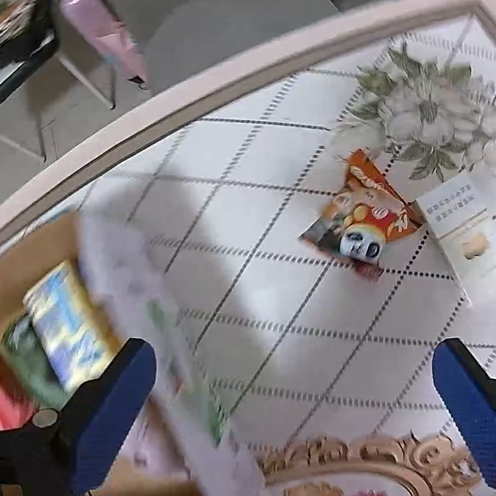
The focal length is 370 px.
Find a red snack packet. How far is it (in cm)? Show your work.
Position in the image: (366, 215)
Opposite edges: (334, 196), (400, 237)
Span in the image = sqrt((400 - 334)^2 + (237 - 196)^2) = 78 px
Real span ≈ 5.7 cm
Depth = focal length * real span / span in the image = 370 * 5.7 / 78 = 27.0 cm
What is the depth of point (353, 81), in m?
0.30
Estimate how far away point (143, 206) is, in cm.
30.1
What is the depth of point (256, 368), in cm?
28.3
